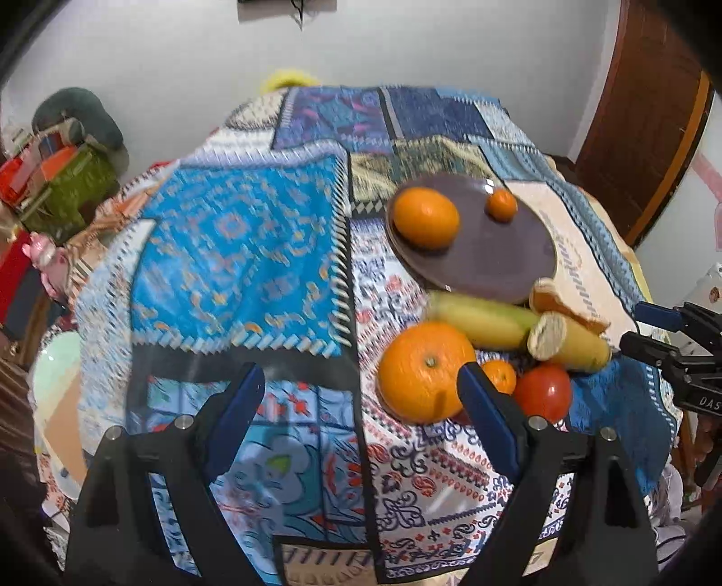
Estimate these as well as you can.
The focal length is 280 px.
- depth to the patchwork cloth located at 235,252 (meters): 0.242
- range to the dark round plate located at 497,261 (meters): 0.261
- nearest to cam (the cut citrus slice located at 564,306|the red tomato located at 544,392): red tomato
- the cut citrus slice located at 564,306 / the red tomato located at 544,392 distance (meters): 0.075
